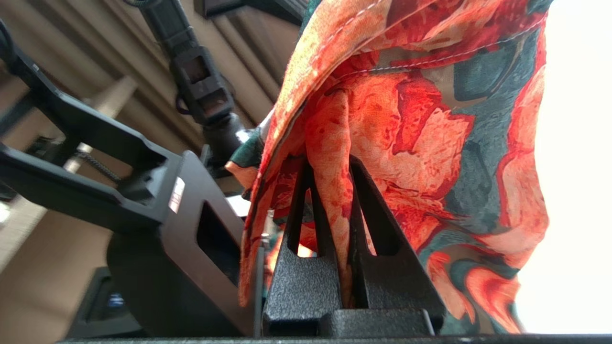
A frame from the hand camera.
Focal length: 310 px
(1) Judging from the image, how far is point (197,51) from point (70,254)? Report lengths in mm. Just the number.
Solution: 1203
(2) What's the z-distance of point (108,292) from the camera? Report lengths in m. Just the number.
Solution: 0.494
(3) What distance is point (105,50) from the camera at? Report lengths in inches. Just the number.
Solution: 52.7
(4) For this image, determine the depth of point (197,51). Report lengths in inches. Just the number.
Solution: 21.3
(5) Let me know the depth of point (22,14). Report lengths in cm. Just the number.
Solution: 120.4
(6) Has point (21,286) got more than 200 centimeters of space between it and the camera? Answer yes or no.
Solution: no
